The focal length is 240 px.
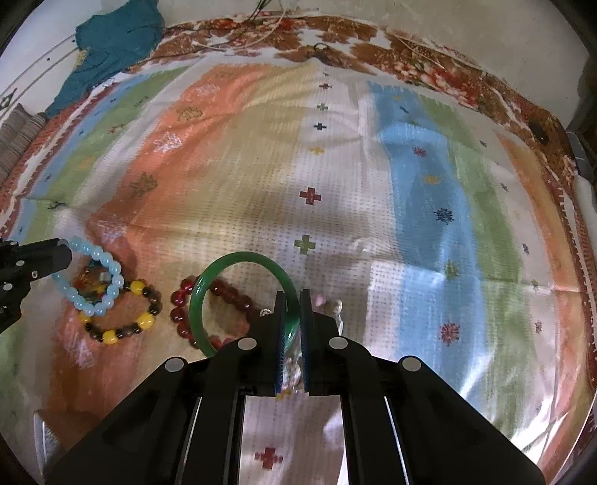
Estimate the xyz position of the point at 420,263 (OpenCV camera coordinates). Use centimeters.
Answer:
(10.7, 1.9, 18.5)

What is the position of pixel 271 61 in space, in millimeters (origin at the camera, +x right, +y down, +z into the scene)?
(-54, -376, 377)

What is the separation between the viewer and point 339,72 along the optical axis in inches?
14.64

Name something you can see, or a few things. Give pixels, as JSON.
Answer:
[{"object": "green bangle", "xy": [244, 295]}]

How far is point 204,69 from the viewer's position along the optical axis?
34.9 centimetres

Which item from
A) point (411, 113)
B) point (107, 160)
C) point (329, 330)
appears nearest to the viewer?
point (329, 330)

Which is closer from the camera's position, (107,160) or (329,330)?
(329,330)

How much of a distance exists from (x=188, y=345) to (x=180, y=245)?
0.08 meters

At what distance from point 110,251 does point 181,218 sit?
8.6 cm

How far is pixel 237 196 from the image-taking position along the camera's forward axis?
20.7cm

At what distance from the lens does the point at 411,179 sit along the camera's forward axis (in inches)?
9.42

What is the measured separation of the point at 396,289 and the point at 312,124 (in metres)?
0.22

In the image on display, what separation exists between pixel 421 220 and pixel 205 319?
0.21 m

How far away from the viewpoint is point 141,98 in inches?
11.97

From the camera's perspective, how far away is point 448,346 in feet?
0.52

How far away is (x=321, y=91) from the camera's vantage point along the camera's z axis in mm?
308

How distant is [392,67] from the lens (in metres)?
0.42

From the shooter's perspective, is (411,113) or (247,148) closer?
(247,148)
